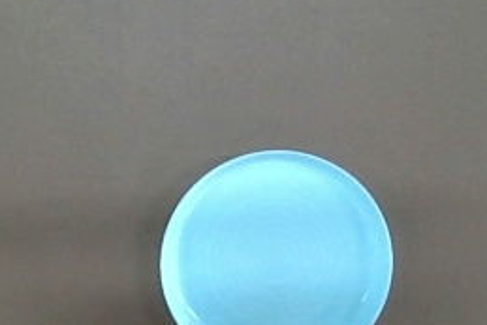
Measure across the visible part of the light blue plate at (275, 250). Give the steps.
Actual size ~ 18.3 cm
Edges: (174, 212), (379, 314)
Size in pixels = sqrt((379 - 174)**2 + (314 - 212)**2) = 229 px
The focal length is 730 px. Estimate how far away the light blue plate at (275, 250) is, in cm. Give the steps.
Depth = focal length * actual size / size in pixels = 730 * 18.3 / 229 = 58.3 cm
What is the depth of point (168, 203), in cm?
58.6
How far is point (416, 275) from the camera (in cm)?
59.3
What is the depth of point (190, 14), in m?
0.565
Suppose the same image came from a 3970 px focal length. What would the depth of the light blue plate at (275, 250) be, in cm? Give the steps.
Depth = focal length * actual size / size in pixels = 3970 * 18.3 / 229 = 317.3 cm
